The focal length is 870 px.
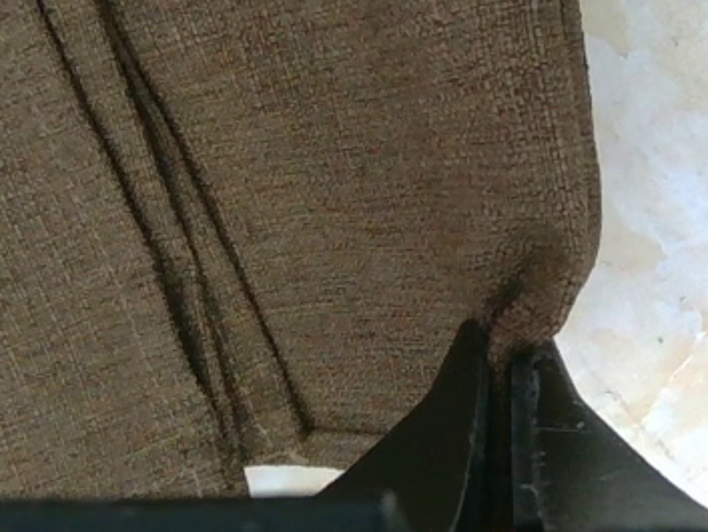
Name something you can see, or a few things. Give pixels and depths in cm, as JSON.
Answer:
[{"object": "napkin", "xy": [145, 57], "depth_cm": 17.1}]

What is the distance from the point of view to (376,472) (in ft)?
0.28

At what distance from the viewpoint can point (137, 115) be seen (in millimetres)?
174

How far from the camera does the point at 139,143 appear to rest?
6.93 inches

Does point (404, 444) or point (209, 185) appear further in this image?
point (209, 185)

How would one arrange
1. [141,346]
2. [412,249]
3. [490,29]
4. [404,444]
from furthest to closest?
[141,346] > [412,249] > [490,29] > [404,444]

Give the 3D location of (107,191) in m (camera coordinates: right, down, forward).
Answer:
(-0.047, -0.015, 0.180)

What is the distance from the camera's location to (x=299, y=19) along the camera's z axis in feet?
0.52

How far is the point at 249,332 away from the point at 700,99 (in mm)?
106

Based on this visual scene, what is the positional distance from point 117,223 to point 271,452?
0.203 ft

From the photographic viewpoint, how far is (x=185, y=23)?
166 mm

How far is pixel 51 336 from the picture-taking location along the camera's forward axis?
7.48 inches

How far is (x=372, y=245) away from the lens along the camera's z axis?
17.4 centimetres

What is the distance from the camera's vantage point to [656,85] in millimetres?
162

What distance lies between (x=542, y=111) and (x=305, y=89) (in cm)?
5.1

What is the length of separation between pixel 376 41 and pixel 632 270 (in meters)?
0.07

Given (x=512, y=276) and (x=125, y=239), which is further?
(x=125, y=239)

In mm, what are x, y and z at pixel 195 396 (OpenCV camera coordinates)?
(-33, 28, 194)
